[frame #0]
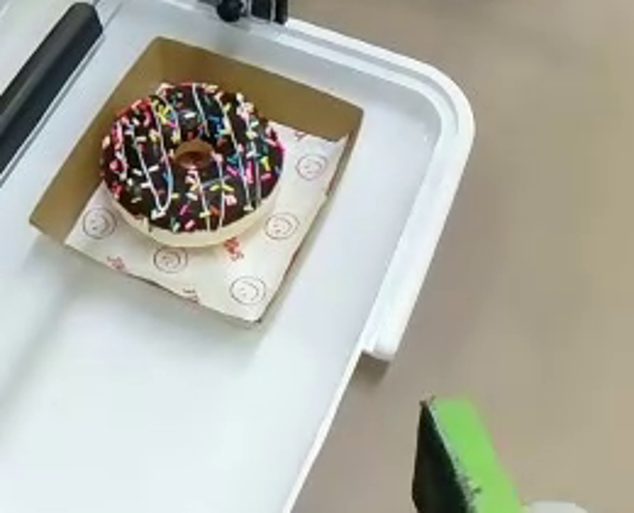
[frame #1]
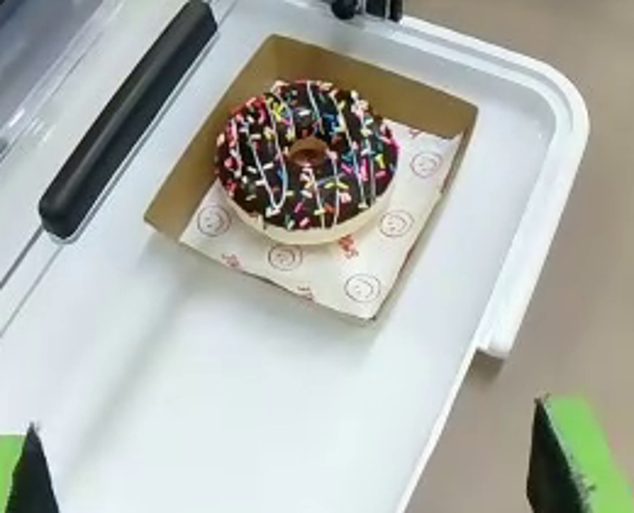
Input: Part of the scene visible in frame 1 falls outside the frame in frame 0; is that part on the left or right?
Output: Left.
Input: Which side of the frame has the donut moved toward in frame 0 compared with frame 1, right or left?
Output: Left.
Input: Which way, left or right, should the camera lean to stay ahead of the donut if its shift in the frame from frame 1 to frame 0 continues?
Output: Left.
